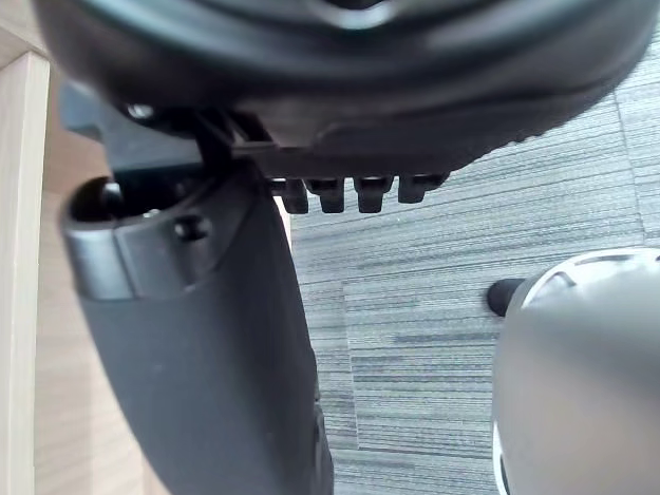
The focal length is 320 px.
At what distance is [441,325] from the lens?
0.557 metres

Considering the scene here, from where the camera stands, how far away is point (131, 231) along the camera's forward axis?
4.7 centimetres

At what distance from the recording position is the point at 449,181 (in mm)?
583

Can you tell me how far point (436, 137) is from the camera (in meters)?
0.060

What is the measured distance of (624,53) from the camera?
0.050 meters

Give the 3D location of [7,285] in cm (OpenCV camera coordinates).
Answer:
(-26.6, 3.1, 26.4)

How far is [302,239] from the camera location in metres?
0.683

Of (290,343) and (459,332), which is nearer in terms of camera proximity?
(290,343)

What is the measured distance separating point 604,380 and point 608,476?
4.4cm

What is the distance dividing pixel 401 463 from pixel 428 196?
0.481 m

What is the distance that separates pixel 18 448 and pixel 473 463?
584mm

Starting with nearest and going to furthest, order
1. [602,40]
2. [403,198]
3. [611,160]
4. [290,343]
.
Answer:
[602,40] → [290,343] → [403,198] → [611,160]

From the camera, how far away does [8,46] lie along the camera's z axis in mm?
272

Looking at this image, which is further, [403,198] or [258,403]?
[403,198]

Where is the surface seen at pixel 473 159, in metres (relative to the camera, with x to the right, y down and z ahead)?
(0.033, -0.020, 0.072)

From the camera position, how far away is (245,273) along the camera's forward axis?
0.061 meters

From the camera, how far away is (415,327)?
0.573m

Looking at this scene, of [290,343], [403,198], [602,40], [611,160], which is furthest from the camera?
[611,160]

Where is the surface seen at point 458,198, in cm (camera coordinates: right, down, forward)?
(23.3, -8.8, 57.3)

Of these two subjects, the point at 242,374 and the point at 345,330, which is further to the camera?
the point at 345,330

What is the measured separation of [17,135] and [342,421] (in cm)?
61.4

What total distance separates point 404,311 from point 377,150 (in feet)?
1.811

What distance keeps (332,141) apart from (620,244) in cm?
60.8
